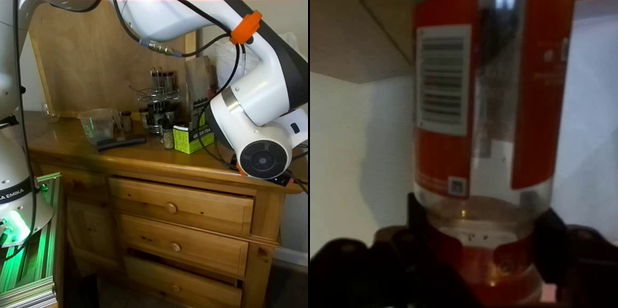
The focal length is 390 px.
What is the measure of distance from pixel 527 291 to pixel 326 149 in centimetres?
38.9

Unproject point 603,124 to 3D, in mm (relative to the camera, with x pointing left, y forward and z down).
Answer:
(-90, 277, -19)

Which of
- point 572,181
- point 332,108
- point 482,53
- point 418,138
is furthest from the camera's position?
point 332,108

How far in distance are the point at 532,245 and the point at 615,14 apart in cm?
19.0

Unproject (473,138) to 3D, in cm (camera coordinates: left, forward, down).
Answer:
(-0.3, 13.1, -0.5)

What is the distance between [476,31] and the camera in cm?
12.1

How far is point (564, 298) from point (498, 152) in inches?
1.91

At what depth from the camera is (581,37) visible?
0.883ft

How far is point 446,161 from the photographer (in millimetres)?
136

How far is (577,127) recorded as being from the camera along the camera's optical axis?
273 millimetres

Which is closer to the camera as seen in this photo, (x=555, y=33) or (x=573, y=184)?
(x=555, y=33)

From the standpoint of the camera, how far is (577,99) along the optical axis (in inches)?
10.71

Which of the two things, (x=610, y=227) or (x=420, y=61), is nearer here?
(x=420, y=61)

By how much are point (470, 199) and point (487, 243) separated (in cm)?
1.7

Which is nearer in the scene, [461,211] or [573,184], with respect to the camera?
[461,211]

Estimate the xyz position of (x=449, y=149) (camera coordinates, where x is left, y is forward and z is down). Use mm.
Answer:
(5, 135, -1)

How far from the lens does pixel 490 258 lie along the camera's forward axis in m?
0.143

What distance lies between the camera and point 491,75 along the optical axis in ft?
0.412

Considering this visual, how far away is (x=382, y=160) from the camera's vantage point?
19.26 inches

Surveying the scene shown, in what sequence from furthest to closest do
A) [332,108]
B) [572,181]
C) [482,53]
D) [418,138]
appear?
[332,108] > [572,181] > [418,138] > [482,53]

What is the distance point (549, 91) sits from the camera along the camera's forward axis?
0.434 ft

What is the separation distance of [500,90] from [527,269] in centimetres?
6.8

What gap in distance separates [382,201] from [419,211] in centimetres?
36.8
